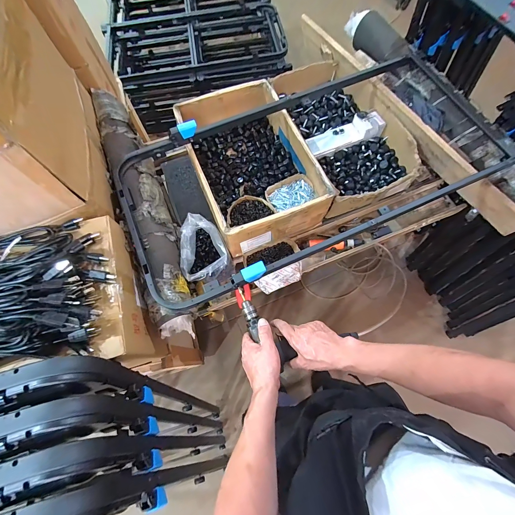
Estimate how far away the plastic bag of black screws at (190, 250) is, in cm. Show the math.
Endpoints: (198, 214), (198, 281)
Actual size ≈ 20.1 cm
Apparent size = 281 − 214 = 67 px
Focal length ≈ 260 px
Depth = focal length × actual size / apparent size = 260 × 20.1 / 67 = 78.0 cm
